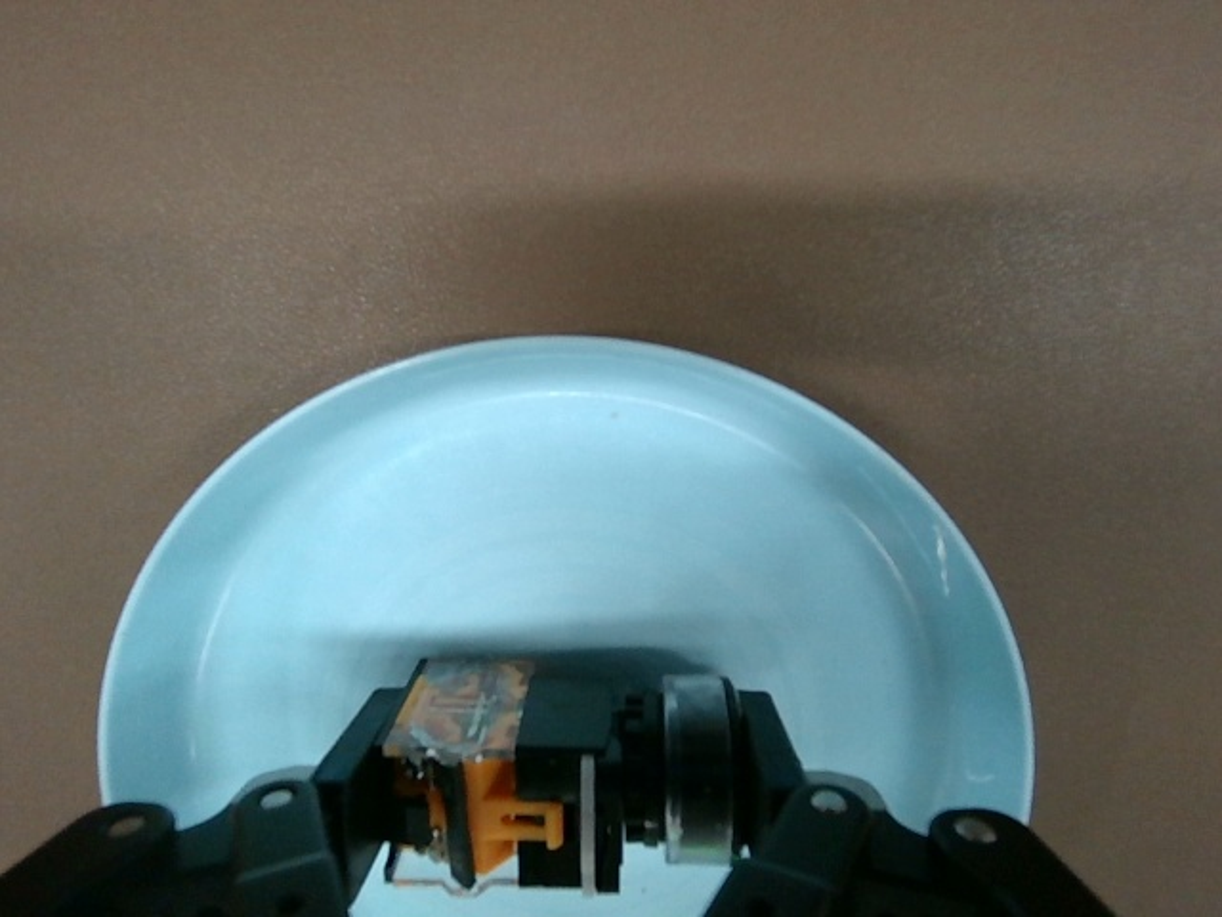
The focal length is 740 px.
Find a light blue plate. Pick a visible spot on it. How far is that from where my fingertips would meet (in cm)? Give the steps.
Where the fingertips would meet: at (570, 746), depth: about 16.4 cm
Light blue plate: at (527, 495), depth: about 15.0 cm
Ahead = object depth - fingertip depth = 15.0 - 16.4 = -1.4 cm
Right of the fingertips: about -0.8 cm
Down from the fingertips: about -5.6 cm
Straight-line distance = sqrt(ahead^2 + right^2 + down^2) = sqrt((-1.4)^2 + (-0.8)^2 + (-5.6)^2) = 5.8 cm
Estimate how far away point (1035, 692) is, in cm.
16.3
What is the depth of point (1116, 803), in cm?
16.9
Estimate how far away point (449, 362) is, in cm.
13.2
